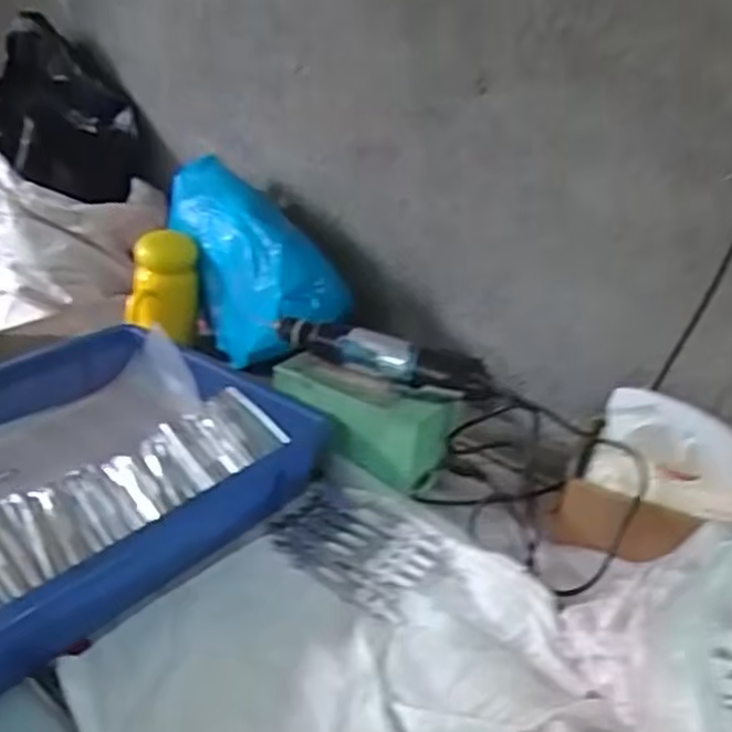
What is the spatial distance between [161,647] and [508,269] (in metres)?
0.48

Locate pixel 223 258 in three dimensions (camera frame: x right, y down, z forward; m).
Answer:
(-0.158, -0.120, 0.855)

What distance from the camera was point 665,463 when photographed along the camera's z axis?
61.6 cm

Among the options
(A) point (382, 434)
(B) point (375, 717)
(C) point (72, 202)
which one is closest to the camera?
(B) point (375, 717)

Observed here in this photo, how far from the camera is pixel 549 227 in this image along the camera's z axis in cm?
73.4

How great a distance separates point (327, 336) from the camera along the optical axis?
0.69m

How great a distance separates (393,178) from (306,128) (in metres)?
0.12

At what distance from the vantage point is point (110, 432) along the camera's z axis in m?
0.72

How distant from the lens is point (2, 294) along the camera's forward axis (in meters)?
1.02

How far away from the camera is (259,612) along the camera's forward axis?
56.8 cm

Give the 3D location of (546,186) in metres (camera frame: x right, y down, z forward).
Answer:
(0.167, -0.166, 0.710)

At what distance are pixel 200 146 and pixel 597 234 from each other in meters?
0.56

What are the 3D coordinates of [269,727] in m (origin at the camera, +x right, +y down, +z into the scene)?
(-0.059, 0.221, 0.471)

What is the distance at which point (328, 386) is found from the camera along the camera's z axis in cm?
67.3

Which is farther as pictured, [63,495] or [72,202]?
[72,202]

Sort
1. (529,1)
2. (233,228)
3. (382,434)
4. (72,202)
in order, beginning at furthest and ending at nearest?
(72,202)
(233,228)
(529,1)
(382,434)

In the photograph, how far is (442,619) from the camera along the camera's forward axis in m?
0.54

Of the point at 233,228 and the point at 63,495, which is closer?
the point at 63,495

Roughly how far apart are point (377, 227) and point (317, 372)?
25.8cm

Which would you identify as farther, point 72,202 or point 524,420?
point 72,202

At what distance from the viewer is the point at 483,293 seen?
0.82 metres

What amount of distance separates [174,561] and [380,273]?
458 millimetres

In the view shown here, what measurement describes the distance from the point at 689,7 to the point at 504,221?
0.24m
